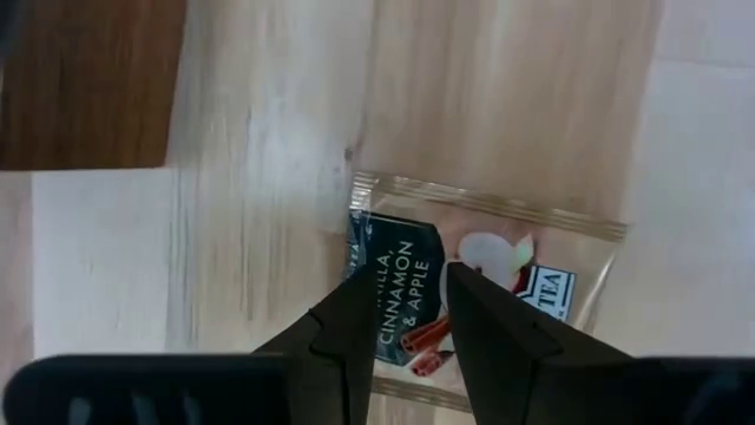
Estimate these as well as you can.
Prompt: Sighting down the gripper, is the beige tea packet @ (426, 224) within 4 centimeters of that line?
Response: Yes

